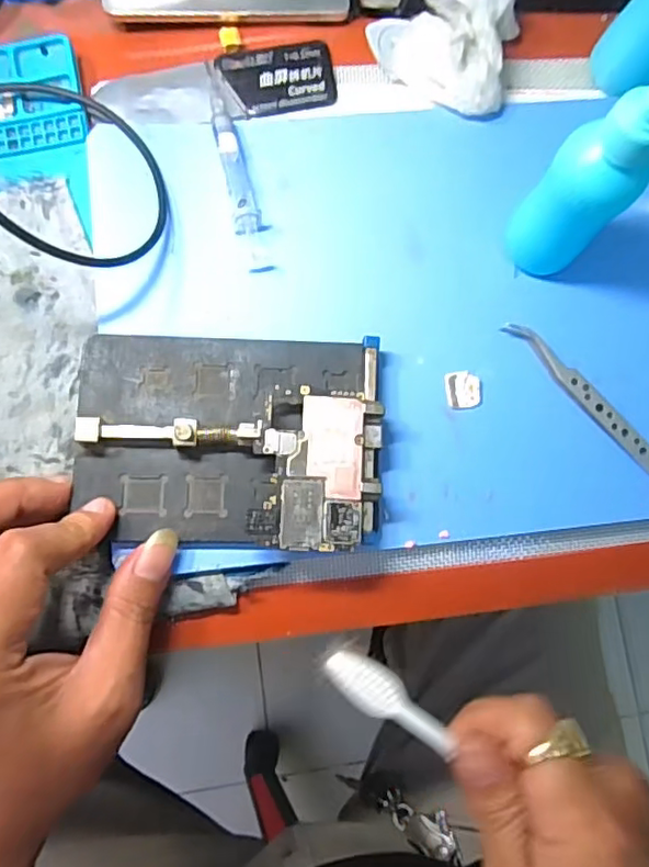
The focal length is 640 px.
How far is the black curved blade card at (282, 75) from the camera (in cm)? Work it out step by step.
Edges: (216, 79), (332, 63)
Physical size ≈ 5.8 cm
Apparent size = √((332 - 216)² + (79 - 63)²) = 117 px
Distance from the camera = focal length × physical size / apparent size = 640 × 5.8 / 117 = 31.7 cm
